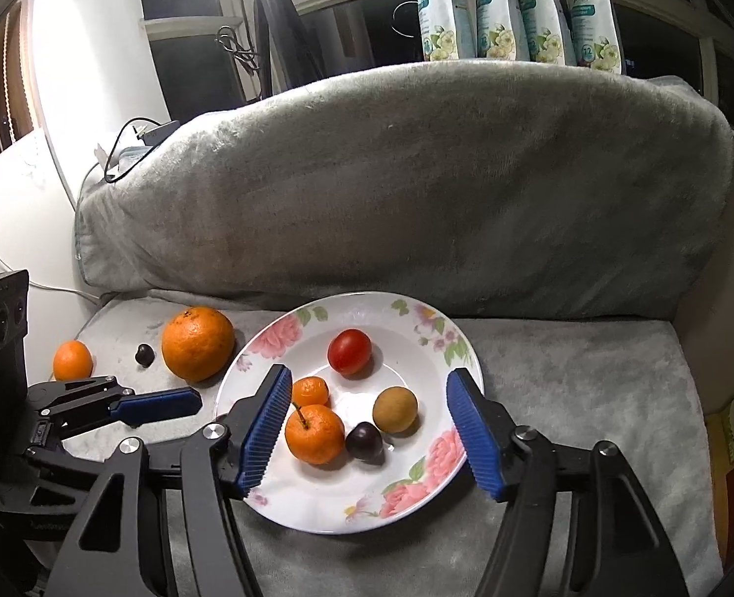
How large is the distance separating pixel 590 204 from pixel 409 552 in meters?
0.233

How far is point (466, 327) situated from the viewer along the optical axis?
0.234 m

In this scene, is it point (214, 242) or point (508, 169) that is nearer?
point (508, 169)

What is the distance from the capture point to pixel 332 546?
12.9cm

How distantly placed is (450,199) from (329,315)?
130 millimetres

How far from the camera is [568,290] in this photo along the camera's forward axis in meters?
0.193

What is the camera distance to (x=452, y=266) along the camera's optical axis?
21.8 centimetres

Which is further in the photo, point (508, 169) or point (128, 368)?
point (128, 368)

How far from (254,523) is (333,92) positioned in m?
0.278

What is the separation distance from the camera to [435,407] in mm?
175

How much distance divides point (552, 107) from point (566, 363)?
6.73 inches

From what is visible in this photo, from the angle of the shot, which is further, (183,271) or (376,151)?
(183,271)

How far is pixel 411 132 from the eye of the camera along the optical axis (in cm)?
16.1

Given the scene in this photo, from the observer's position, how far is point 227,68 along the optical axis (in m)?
0.716

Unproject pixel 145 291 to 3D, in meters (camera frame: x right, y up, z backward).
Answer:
(-0.357, 0.010, -0.395)

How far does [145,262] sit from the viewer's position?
344 mm

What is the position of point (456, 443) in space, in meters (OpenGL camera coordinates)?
(0.047, -0.077, -0.142)

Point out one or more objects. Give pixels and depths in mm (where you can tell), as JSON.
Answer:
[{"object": "grey plush blanket", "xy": [562, 368], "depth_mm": 181}, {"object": "black cable", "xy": [107, 165]}, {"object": "large grey cushion", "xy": [414, 179], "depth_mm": 180}]
